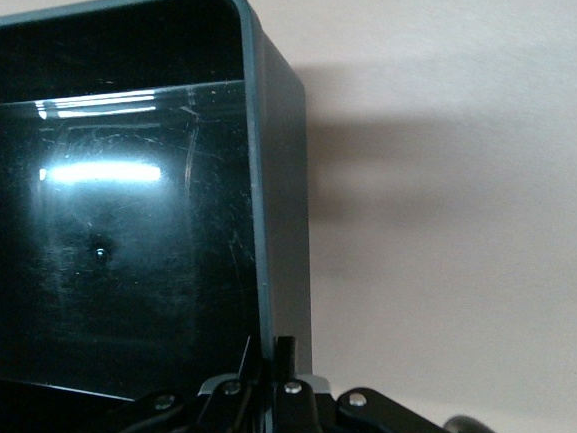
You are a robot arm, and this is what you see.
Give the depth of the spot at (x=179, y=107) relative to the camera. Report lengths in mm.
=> 241 millimetres.
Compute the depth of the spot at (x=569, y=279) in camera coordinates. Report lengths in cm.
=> 25.3 centimetres.
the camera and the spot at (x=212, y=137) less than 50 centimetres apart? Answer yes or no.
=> Yes.
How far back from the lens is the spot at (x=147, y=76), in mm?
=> 214 millimetres.
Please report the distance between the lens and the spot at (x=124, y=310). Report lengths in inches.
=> 11.2 inches.
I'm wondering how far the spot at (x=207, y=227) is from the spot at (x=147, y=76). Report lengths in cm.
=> 9.7 centimetres.
